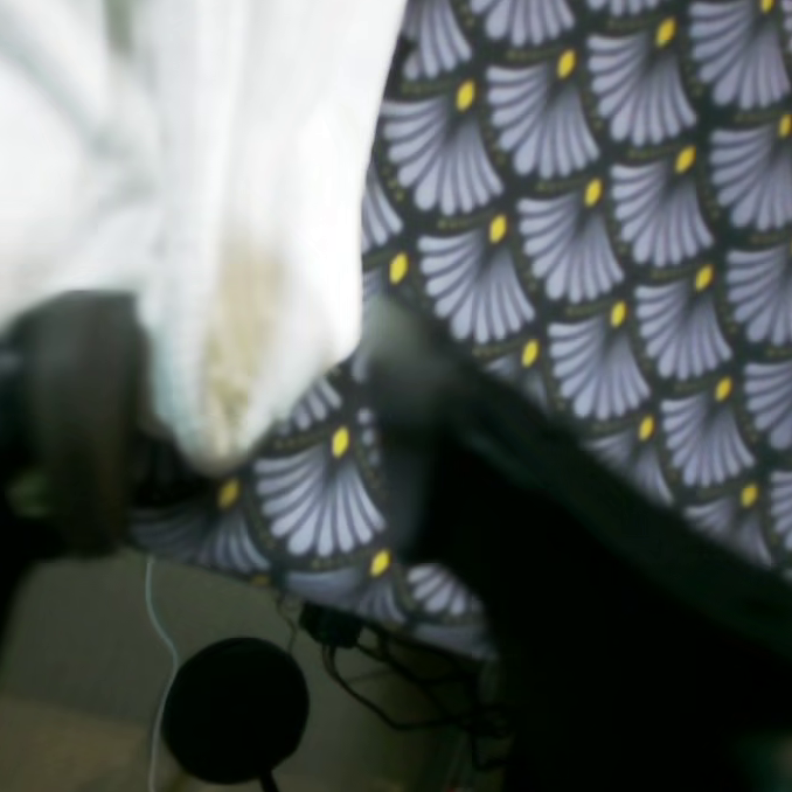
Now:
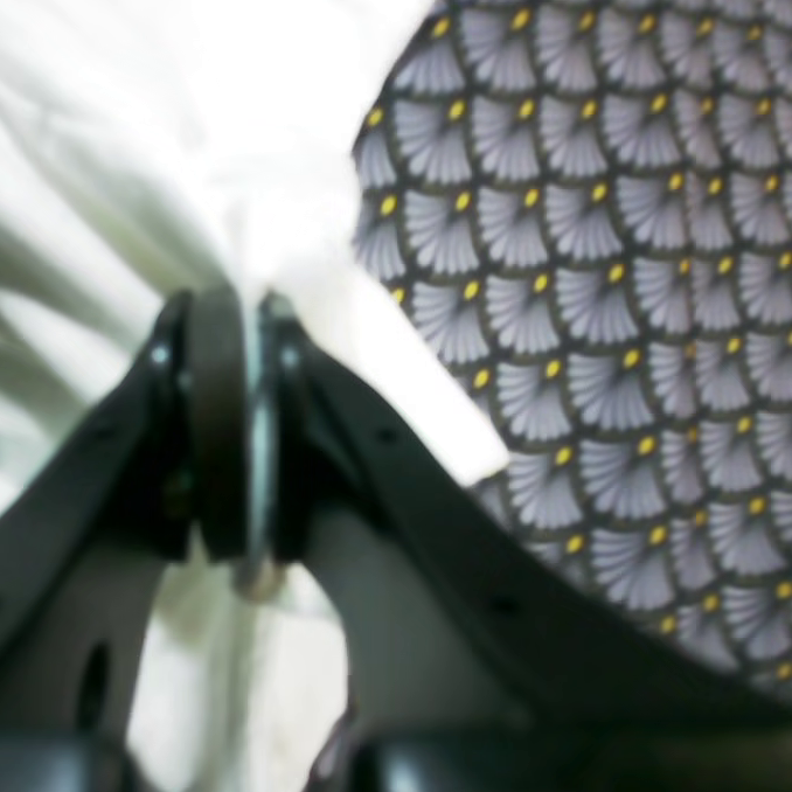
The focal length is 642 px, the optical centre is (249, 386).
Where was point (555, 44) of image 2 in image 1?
out of view
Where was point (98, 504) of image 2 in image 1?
on the gripper
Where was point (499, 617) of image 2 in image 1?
on the gripper
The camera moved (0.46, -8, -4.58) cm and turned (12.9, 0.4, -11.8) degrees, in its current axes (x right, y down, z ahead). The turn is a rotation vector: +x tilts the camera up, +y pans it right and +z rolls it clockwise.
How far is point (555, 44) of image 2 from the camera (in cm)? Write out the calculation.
In image 1: out of view, so can't triangulate
Depth by eye ≈ 21.0 cm
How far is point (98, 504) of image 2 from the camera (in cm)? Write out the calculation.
In image 1: it moves with the camera, so can't triangulate
Depth by eye ≈ 7.2 cm
